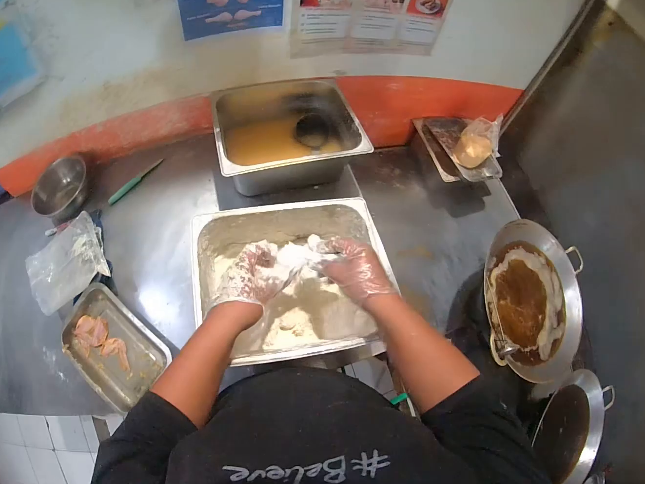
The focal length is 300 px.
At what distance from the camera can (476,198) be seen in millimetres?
1073

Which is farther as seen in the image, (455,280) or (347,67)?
(455,280)

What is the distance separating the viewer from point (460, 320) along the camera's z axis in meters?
0.886

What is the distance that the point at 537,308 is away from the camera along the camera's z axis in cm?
72.8

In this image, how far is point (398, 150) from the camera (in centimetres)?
107.7

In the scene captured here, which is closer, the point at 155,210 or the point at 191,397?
the point at 191,397

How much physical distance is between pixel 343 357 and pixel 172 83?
736mm

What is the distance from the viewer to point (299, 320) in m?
0.578

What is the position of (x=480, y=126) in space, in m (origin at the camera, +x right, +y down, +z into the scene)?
(0.516, -0.369, 0.824)

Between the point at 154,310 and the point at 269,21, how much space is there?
2.180 ft

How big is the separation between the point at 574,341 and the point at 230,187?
1.158 metres

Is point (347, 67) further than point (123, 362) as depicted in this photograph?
Yes

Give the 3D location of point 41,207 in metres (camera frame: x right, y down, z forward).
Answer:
(-0.792, -0.097, 0.567)

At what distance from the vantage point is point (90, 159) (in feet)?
2.077

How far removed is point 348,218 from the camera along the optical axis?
57.9 centimetres

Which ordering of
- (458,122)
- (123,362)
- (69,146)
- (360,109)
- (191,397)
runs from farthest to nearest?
(458,122) > (360,109) > (69,146) > (123,362) > (191,397)

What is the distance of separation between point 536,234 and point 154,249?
44.04 inches

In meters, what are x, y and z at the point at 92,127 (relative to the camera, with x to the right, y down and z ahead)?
(-0.592, -0.300, 0.569)

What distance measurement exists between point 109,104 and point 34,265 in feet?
1.475

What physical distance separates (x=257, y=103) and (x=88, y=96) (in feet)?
1.410

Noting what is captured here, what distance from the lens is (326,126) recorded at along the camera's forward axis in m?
0.733

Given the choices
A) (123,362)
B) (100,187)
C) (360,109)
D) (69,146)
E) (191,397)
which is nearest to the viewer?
(191,397)

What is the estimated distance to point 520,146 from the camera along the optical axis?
1174 millimetres
